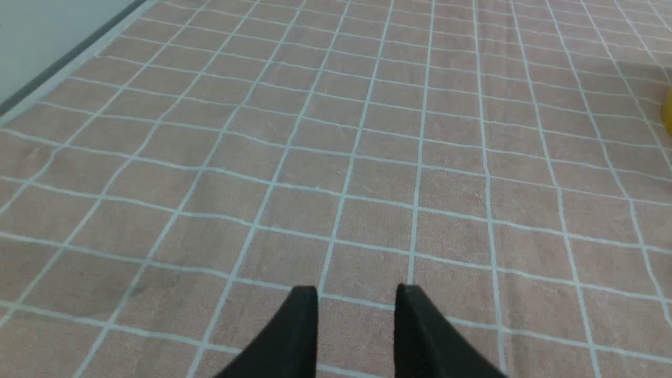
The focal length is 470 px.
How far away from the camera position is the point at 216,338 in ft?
0.789

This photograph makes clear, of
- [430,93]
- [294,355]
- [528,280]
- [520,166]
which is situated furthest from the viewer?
[430,93]

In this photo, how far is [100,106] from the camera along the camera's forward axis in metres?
0.362

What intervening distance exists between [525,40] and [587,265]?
314mm

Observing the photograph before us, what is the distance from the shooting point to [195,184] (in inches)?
12.36

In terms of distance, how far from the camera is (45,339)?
232 millimetres

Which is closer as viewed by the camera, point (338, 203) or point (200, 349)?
point (200, 349)

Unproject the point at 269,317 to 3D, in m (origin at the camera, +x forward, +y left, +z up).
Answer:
(0.252, 0.037, -0.065)

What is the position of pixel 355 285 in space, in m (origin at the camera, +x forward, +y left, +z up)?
(0.268, -0.009, -0.051)

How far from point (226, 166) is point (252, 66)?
0.133 m

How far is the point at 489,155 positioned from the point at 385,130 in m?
0.081

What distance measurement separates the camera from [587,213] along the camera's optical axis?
0.327 meters

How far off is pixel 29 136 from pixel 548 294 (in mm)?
356

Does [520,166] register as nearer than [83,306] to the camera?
No

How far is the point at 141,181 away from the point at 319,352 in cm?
16.5

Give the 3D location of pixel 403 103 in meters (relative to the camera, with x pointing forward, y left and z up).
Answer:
(0.403, -0.055, 0.078)

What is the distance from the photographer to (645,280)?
0.949 feet

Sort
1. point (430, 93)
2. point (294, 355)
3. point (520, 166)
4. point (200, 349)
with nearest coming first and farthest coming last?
point (294, 355) < point (200, 349) < point (520, 166) < point (430, 93)

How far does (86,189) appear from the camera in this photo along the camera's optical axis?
0.303 m

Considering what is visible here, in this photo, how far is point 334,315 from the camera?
0.253 metres

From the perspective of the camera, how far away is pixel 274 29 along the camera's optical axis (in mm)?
476

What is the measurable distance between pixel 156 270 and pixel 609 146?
354 mm
